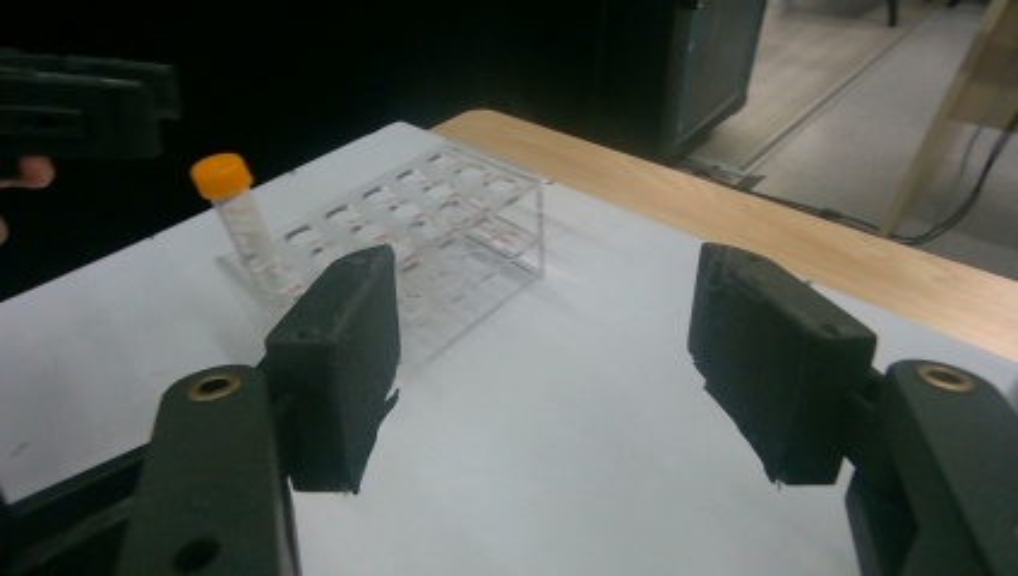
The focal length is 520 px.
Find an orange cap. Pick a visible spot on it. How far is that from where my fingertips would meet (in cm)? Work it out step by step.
Where the fingertips would meet: at (549, 318), depth ≈ 11.2 cm
Orange cap: at (222, 174), depth ≈ 21.9 cm
Forward = object depth - fingertip depth = 21.9 - 11.2 = 10.7 cm
Right of the fingertips ≈ -13.0 cm
Down from the fingertips ≈ -5.5 cm
Straight-line distance = sqrt(forward^2 + right^2 + down^2) = sqrt(10.7^2 + (-13.0)^2 + (-5.5)^2) = 17.7 cm
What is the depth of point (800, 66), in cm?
231.9
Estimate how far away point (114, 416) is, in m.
0.278
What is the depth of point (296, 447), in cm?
7.2
